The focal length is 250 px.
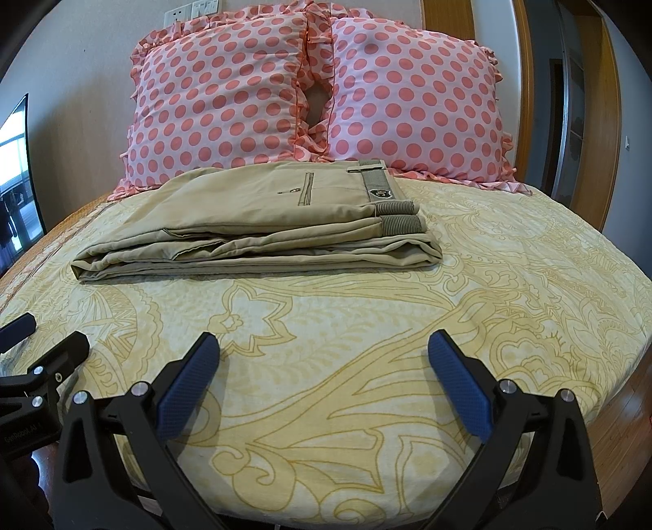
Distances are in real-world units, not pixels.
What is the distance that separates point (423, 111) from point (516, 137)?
0.474 meters

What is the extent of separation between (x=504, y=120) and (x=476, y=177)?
14.59 inches

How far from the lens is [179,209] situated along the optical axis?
218 millimetres

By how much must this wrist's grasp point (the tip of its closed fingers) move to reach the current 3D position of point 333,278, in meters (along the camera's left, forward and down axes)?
(-0.004, 0.028, -0.029)

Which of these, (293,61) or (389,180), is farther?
(293,61)

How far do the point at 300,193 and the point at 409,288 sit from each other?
0.492ft

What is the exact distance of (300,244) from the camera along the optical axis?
164mm

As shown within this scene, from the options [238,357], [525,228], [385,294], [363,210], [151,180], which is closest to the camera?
[238,357]

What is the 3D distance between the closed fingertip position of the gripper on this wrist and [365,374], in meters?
0.034

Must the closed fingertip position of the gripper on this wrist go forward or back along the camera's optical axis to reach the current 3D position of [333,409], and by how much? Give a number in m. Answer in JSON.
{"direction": "back", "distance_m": 0.042}

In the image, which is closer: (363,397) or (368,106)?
(363,397)

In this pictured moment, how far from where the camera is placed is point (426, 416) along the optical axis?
82mm

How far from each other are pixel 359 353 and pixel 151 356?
0.106 meters

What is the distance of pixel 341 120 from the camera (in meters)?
0.411

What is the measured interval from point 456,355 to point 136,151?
620 mm

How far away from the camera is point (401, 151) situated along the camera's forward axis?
15.47 inches

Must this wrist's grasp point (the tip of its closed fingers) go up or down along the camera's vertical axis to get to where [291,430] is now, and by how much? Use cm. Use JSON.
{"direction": "down", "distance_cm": 2.5}

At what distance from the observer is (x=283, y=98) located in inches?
15.70

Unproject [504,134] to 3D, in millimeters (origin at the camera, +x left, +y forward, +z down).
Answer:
(-418, 412, -310)

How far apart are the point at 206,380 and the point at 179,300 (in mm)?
69

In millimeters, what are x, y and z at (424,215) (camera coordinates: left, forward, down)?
(-101, 239, -53)

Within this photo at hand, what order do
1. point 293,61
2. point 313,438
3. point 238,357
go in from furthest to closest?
1. point 293,61
2. point 238,357
3. point 313,438

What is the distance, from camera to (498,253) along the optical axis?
0.177m

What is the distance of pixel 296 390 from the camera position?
9.5 cm

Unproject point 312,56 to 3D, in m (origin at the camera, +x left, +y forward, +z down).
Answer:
(0.026, 0.400, -0.453)

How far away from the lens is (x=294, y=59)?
1.218 feet

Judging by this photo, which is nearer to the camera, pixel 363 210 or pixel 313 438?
pixel 313 438
